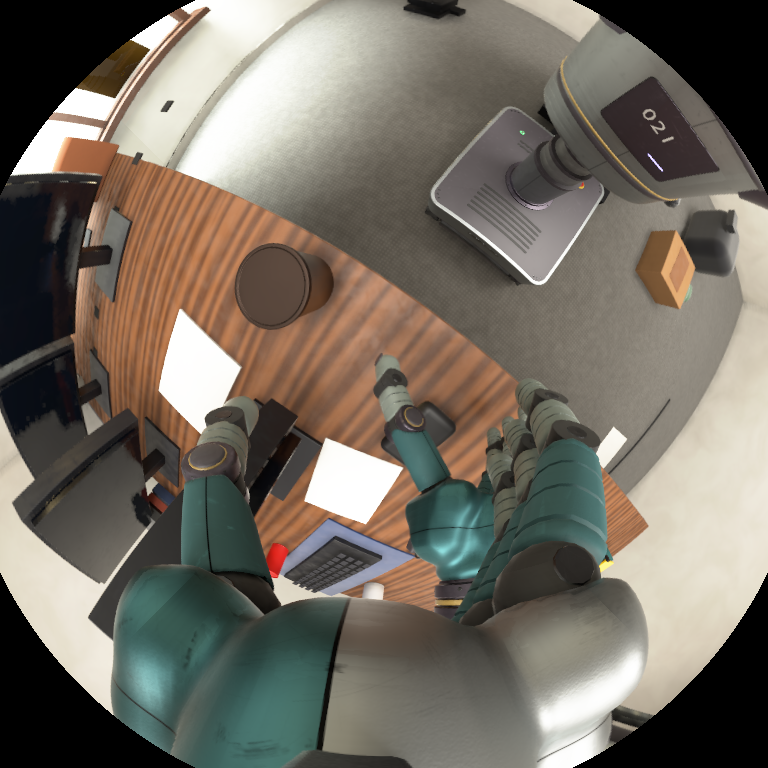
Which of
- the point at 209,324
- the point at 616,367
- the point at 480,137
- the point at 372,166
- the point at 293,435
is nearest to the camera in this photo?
the point at 293,435

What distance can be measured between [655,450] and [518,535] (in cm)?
267.6

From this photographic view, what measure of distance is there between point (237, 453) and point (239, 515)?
0.054 m

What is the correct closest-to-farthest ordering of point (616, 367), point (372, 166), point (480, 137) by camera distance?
point (480, 137)
point (372, 166)
point (616, 367)

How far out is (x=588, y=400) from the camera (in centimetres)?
120.7

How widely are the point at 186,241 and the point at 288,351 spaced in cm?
36.4

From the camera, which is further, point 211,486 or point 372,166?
point 372,166

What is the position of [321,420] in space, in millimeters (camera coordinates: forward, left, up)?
(518, 129, -75)

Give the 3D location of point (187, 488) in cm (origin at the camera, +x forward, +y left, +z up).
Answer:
(9.2, 9.5, -5.0)

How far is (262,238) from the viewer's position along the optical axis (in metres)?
0.385

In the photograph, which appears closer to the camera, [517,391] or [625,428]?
[517,391]

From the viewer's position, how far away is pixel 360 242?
3.410 ft

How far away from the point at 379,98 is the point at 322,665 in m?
1.601

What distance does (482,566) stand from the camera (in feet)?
0.374

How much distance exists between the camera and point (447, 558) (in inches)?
7.22

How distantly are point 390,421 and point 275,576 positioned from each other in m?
0.831

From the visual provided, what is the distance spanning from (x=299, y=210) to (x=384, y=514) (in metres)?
1.292

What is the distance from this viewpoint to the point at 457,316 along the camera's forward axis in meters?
1.129

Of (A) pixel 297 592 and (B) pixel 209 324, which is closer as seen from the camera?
(B) pixel 209 324

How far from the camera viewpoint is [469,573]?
17.3 cm

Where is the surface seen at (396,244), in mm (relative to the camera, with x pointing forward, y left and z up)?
(1030, -55, 619)

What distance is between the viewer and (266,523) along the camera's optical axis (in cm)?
70.9

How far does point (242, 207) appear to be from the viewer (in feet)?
1.181
